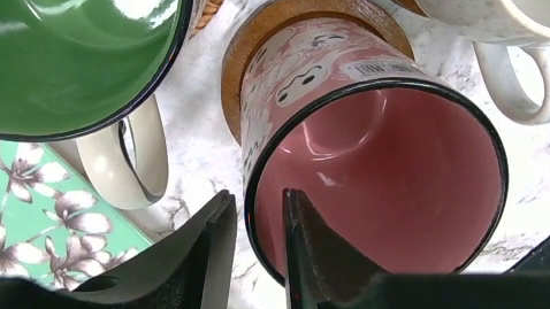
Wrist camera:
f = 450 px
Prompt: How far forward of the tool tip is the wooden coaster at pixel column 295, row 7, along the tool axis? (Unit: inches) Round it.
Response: 5 inches

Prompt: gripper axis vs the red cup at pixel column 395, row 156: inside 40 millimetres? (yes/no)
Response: no

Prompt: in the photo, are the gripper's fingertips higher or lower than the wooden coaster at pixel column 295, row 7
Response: lower

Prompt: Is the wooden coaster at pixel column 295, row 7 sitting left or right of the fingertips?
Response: right

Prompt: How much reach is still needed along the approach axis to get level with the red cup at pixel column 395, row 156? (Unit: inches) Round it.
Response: 2 inches

